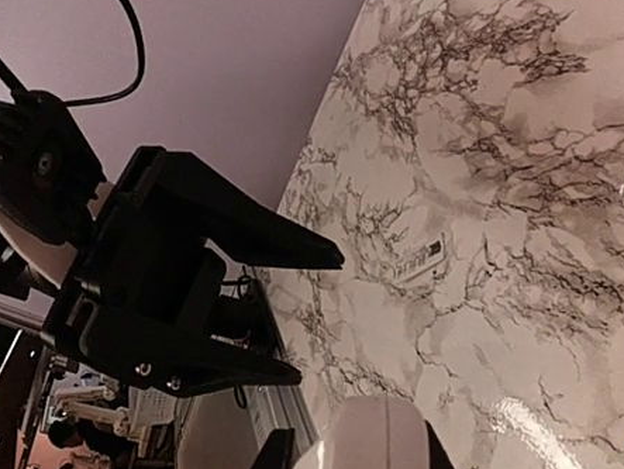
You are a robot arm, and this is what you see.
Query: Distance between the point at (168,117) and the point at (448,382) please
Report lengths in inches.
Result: 25.9 inches
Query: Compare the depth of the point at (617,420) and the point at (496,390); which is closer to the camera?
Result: the point at (617,420)
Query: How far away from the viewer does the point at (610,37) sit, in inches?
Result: 9.7 inches
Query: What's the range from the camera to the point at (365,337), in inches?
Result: 17.1 inches
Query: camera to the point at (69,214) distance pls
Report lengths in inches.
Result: 6.3 inches
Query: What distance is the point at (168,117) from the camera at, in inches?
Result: 31.1 inches
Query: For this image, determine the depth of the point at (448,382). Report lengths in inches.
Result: 12.2 inches
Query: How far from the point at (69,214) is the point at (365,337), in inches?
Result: 12.6 inches
